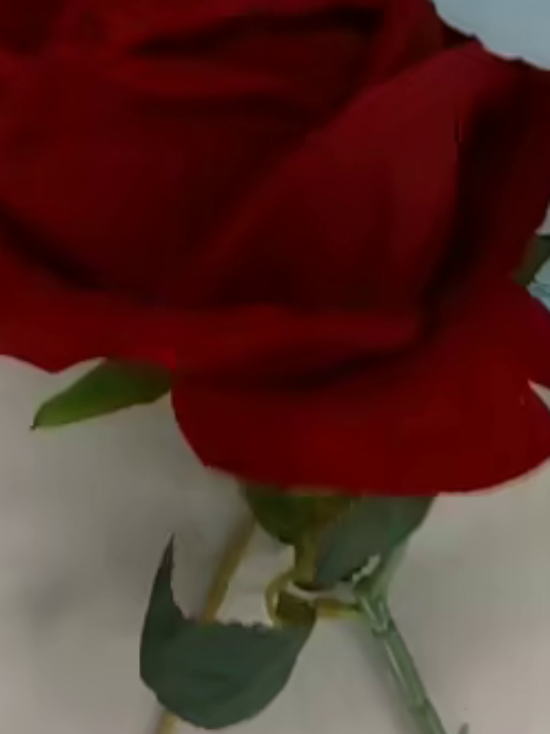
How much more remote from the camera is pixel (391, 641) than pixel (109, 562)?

Approximately 0.039 m.

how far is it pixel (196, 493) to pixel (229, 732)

I get 0.062 m.

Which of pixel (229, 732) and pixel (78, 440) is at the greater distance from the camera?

Pixel (229, 732) is further.

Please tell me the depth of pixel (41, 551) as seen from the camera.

It's about 0.162 m away.

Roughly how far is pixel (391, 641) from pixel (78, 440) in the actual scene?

Straight line: 0.095 m.

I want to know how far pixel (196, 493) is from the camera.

The camera is 0.171 m from pixel (196, 493).

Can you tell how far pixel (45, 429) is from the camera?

0.152 m from the camera.

